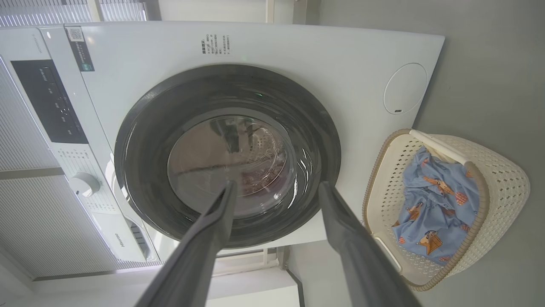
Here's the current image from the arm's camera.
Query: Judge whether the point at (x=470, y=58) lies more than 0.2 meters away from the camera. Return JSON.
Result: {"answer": true}
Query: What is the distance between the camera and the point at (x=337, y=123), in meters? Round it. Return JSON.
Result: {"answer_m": 0.48}
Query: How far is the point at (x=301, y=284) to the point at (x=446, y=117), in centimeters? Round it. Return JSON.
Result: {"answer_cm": 162}
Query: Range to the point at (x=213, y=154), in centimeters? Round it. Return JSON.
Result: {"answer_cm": 51}
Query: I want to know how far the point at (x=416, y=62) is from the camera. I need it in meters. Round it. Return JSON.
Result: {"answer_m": 0.43}
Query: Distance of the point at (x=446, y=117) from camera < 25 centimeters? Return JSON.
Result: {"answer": false}
